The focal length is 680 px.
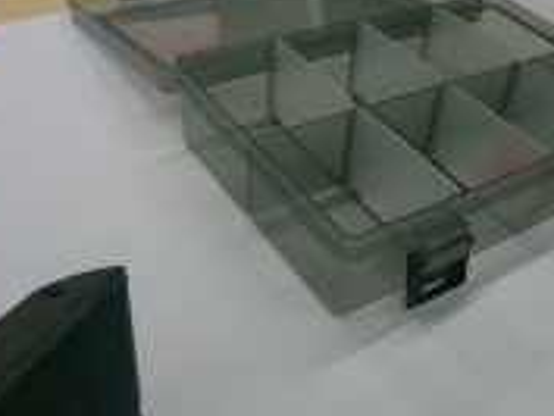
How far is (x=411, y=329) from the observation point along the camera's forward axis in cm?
24.1

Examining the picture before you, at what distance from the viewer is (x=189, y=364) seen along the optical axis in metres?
0.229

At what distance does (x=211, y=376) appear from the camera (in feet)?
0.738

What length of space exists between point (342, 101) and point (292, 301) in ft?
0.288

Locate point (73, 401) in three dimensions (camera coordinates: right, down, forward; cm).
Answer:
(-2.3, 2.3, 8.1)

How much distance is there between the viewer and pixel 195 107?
0.291 m

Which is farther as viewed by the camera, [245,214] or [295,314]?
[245,214]

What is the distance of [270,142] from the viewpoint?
10.33 inches

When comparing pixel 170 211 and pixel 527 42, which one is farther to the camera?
pixel 527 42

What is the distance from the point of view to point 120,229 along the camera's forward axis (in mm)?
278

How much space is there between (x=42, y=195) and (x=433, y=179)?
159mm

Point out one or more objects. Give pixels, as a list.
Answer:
- box (427, 136)

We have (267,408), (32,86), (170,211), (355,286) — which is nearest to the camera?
(267,408)

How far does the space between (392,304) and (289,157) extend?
71mm

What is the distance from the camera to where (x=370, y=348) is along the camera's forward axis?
9.23 inches

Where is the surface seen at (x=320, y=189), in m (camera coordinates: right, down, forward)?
(0.020, -0.008, 0.296)

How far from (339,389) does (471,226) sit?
0.266ft

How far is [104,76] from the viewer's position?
14.42 inches
